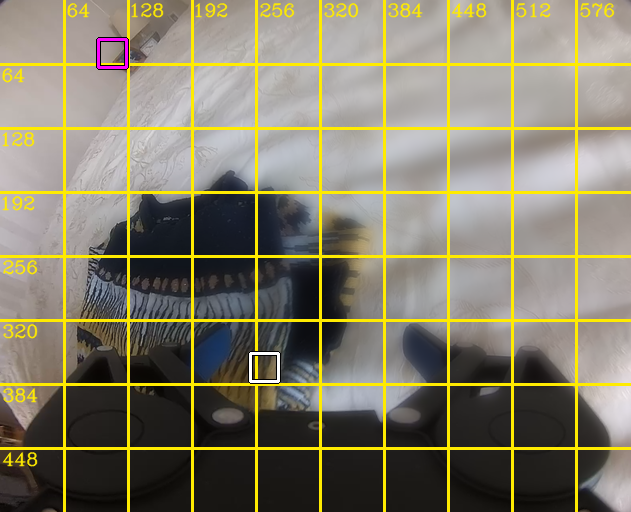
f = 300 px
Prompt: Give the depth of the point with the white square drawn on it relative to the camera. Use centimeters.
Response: About 16.9 cm.

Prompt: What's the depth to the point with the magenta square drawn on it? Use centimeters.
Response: About 126.4 cm.

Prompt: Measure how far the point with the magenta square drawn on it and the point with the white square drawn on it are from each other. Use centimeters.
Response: About 219.1 cm.

